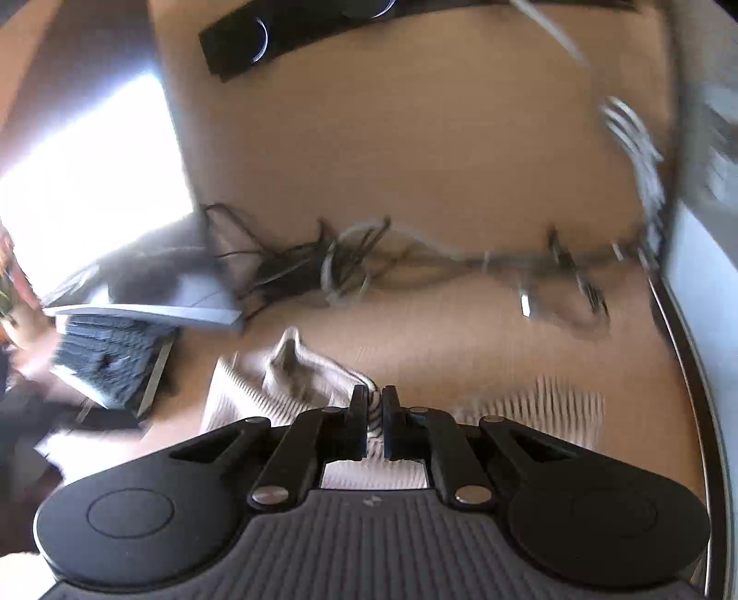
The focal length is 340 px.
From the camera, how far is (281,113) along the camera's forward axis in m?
0.374

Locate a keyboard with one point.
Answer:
[106, 355]

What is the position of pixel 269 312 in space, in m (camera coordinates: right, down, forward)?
(-0.120, 0.001, 0.408)

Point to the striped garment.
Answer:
(258, 402)

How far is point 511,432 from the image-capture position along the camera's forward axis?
80mm

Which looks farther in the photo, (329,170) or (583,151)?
(329,170)

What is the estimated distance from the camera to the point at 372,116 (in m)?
0.347

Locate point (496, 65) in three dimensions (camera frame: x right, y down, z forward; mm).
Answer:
(127, -246, 267)

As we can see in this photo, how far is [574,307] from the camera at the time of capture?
285 mm

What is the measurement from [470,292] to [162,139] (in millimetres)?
316

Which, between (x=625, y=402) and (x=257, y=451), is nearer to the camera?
(x=257, y=451)

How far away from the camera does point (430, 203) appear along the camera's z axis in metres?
0.396

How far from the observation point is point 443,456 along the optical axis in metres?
0.069

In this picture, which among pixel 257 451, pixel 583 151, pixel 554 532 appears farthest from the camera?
pixel 583 151

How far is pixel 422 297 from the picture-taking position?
354 mm

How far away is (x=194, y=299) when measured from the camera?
0.298m

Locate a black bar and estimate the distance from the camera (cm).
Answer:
[286, 28], 28.8 cm

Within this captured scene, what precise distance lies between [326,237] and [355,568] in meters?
0.423

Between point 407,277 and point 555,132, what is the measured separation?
234 mm

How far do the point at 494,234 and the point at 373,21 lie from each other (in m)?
0.286

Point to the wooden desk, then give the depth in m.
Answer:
(414, 152), 0.363 m
